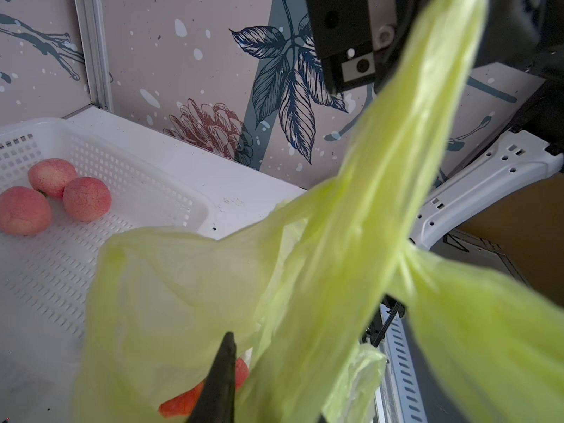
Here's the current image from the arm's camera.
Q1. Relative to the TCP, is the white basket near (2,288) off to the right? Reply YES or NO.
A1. NO

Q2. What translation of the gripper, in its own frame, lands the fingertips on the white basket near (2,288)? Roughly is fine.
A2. left: 33 cm / down: 14 cm / forward: 17 cm

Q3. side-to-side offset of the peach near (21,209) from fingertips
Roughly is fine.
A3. left: 32 cm

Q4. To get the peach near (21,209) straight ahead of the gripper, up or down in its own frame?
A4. down

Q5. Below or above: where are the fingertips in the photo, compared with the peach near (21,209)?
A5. below

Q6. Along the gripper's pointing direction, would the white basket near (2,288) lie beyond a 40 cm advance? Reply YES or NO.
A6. NO

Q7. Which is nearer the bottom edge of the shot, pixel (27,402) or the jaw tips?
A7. pixel (27,402)

